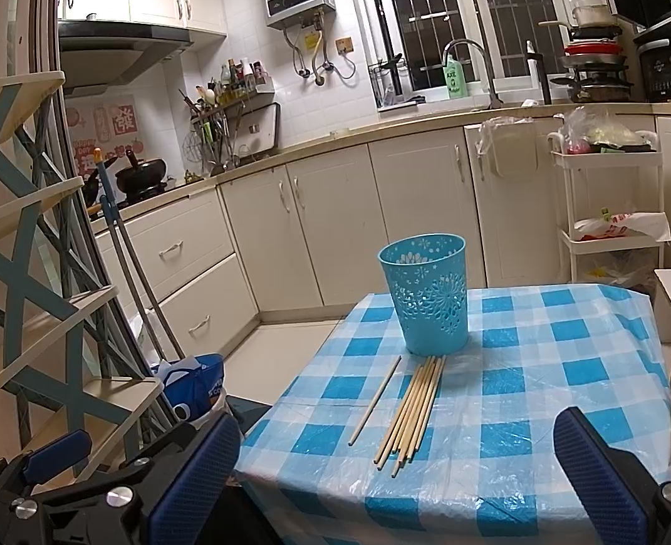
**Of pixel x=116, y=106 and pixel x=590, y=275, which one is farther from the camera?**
Pixel x=116, y=106

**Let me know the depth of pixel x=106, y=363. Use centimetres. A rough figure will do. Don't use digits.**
Fifty-nine centimetres

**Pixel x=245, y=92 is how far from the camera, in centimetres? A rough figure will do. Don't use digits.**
One hundred ninety-four centimetres

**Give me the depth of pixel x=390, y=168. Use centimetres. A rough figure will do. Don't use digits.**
One hundred forty-five centimetres

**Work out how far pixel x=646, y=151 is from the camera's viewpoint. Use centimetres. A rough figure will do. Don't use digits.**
Eighty-six centimetres

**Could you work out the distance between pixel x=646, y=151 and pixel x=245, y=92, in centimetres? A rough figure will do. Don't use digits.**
One hundred ninety centimetres

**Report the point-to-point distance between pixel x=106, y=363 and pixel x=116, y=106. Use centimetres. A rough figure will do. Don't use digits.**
One hundred seventy-eight centimetres

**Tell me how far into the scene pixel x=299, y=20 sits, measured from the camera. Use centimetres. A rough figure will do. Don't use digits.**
One hundred seventy-six centimetres

